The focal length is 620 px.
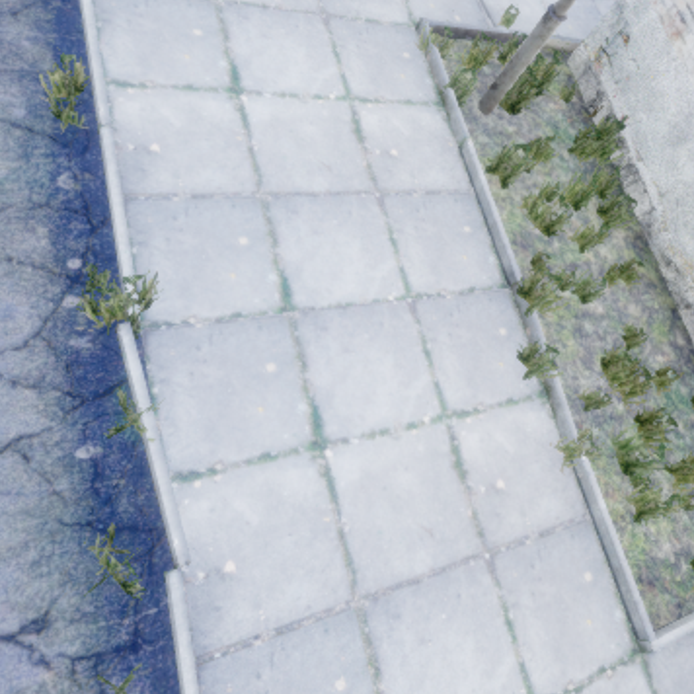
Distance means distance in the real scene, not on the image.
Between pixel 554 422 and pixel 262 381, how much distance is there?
2400 millimetres

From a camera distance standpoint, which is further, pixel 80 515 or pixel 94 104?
pixel 94 104

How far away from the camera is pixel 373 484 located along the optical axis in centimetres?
439

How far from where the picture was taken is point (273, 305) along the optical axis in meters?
4.63

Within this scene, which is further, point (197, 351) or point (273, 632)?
point (197, 351)

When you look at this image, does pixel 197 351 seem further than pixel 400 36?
No

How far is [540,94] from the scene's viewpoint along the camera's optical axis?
6.36m

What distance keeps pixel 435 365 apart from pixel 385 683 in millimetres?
2151

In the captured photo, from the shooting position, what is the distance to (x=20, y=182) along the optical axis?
14.4 ft

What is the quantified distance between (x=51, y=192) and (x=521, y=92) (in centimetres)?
452

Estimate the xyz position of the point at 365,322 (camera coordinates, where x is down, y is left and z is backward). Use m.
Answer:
(-0.20, -0.17, -4.81)

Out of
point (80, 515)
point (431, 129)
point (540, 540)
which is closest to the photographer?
point (80, 515)

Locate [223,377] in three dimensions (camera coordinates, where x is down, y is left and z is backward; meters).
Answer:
(0.18, 0.79, -4.34)

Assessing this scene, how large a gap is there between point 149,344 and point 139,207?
1.03 m

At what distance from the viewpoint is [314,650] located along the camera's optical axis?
3.93 metres

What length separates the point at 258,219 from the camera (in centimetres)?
484

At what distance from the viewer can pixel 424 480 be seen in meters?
4.51

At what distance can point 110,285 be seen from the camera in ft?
13.7

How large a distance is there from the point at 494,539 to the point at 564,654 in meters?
0.90

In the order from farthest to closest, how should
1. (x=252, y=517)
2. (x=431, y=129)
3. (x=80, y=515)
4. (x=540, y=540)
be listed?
(x=431, y=129) > (x=540, y=540) > (x=252, y=517) > (x=80, y=515)

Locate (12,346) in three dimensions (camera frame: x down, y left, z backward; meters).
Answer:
(-0.03, 1.95, -4.02)

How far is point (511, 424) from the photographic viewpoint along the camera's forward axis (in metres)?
4.90

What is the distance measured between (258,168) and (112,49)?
1425 mm
